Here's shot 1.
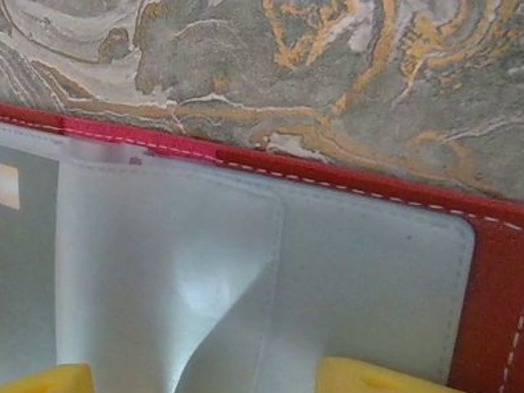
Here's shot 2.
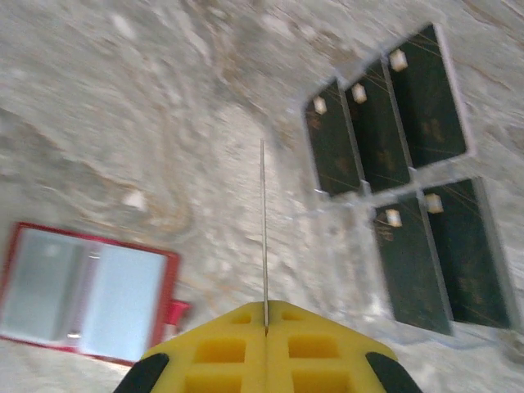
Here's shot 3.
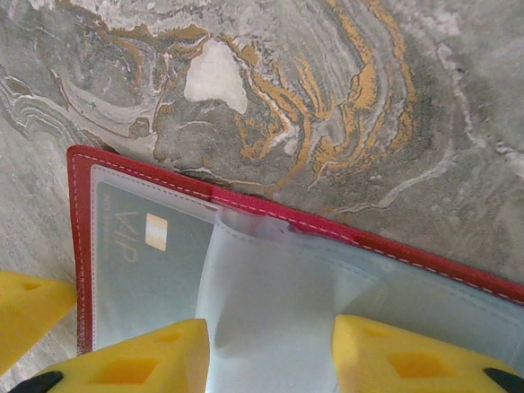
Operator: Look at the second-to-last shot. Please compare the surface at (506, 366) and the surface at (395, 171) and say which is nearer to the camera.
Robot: I'd say the surface at (395, 171).
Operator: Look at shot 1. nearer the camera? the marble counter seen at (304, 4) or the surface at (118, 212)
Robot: Going with the marble counter seen at (304, 4).
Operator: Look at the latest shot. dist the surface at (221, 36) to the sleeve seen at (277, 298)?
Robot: Best guess: 7.2cm.
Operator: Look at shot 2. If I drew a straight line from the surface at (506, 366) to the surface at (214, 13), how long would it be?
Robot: Roughly 42.4cm.
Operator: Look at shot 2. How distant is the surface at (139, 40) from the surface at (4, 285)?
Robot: Around 26.7cm, point to point.
